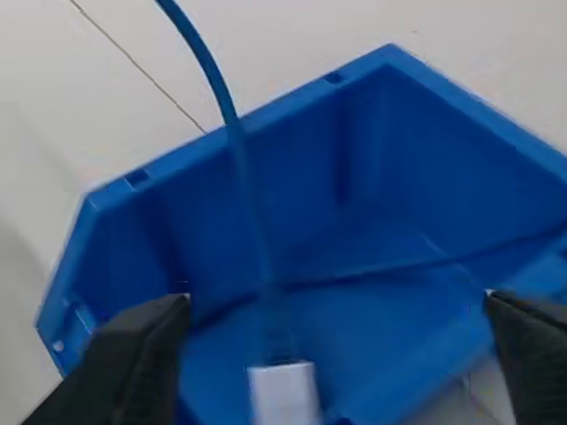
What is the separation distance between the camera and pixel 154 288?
0.772 feet

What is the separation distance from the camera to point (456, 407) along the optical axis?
0.205m

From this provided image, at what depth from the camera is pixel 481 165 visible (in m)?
0.217

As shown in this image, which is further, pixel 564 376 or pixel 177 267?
pixel 177 267

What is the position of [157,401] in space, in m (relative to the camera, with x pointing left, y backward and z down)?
(0.018, -0.077, 0.027)

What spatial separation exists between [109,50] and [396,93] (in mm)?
248

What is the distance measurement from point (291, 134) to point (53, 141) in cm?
18.7

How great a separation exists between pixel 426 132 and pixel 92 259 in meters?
0.142

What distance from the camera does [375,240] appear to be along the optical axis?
0.862 ft

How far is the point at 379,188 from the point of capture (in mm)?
274

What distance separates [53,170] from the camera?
328 millimetres

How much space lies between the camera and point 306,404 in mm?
182

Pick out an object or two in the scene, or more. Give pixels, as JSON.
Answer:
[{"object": "blue cable", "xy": [204, 60]}]

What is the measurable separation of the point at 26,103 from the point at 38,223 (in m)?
0.109

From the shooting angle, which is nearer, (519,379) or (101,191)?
(519,379)

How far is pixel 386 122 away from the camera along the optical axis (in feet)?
0.818

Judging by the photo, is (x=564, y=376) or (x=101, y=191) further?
(x=101, y=191)

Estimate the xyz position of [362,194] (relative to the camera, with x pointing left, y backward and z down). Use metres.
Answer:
(-0.039, -0.272, -0.008)
